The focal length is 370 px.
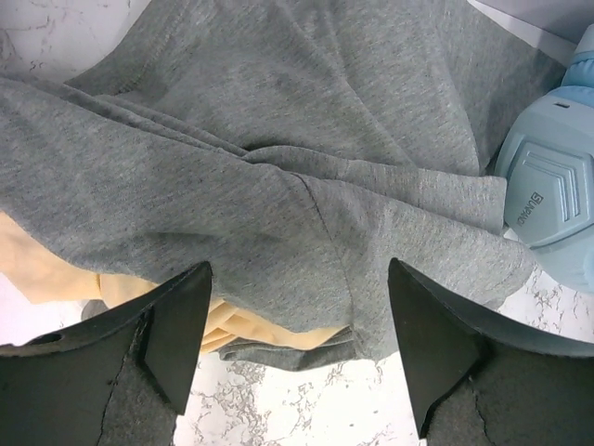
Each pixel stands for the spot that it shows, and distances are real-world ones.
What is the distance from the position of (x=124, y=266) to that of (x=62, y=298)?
6.4 centimetres

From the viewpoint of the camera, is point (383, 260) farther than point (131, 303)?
Yes

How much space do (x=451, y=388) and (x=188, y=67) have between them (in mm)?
190

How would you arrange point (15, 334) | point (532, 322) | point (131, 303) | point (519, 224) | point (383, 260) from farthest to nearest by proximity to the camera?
point (532, 322) → point (519, 224) → point (15, 334) → point (383, 260) → point (131, 303)

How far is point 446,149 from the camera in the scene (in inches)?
8.57

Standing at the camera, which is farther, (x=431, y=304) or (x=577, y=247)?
(x=577, y=247)

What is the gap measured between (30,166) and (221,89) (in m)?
0.09

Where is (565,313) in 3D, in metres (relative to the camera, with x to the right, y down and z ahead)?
(0.249, 0.084, 0.340)

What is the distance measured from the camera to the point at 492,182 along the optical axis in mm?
222

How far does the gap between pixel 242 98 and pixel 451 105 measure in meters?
0.13

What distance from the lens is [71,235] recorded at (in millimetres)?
142

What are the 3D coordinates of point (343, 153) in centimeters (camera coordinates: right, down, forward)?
(2.1, -3.5, 18.3)

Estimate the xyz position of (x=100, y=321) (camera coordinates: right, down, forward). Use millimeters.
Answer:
(-48, 23, 85)

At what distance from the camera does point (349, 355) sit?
10.32 inches

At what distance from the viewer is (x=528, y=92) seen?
282mm

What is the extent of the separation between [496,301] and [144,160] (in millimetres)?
238

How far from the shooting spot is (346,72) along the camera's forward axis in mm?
203

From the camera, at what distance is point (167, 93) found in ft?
0.60

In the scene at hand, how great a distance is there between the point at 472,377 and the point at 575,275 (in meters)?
0.24

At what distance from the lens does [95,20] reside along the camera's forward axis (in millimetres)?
209

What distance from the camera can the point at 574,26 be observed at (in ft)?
0.90

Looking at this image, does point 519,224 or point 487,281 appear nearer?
point 487,281

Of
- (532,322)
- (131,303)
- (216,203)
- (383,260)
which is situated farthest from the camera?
(532,322)
